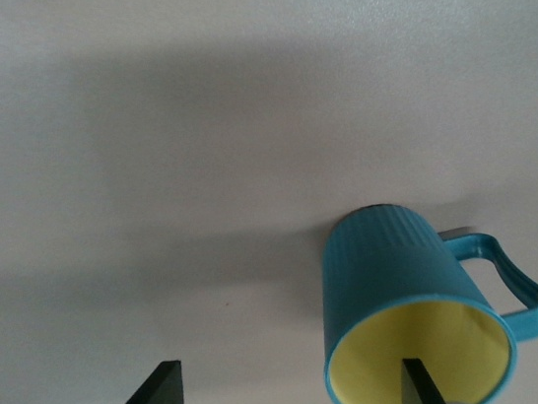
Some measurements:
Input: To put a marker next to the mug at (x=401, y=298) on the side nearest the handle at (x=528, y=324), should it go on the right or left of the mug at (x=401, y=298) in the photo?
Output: Right
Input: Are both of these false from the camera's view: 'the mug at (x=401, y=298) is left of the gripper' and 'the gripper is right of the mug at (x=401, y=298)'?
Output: Yes
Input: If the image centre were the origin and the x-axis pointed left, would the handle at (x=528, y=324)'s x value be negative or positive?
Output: Negative
